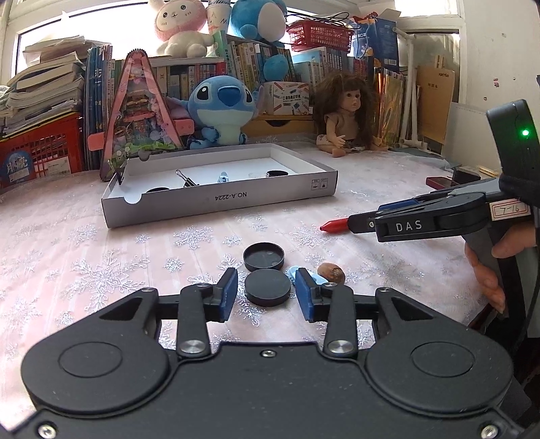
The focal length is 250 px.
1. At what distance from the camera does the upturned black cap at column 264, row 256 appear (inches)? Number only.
8
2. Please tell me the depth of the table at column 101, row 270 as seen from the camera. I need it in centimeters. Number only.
18
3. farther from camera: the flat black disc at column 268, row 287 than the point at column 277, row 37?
no
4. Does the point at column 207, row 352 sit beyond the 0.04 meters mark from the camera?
yes
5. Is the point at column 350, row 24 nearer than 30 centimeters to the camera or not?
no
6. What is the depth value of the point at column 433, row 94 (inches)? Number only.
28
